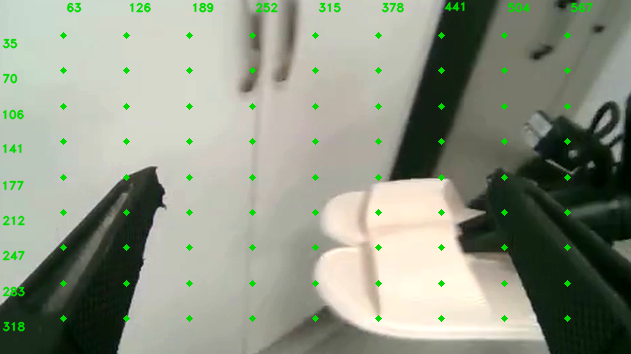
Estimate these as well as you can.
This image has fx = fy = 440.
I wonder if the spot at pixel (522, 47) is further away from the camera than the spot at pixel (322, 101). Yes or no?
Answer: Yes.
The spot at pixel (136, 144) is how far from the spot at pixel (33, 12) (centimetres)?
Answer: 8.0 cm.
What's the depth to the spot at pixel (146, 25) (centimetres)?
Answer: 20.3 cm.
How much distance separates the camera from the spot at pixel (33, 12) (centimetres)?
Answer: 16.7 cm.
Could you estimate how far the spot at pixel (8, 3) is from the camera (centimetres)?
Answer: 16.0 cm.
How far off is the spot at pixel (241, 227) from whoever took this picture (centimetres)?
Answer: 33.7 cm.
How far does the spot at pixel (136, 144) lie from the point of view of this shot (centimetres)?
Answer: 23.0 cm.
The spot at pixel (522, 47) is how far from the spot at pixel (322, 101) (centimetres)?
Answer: 46.5 cm.
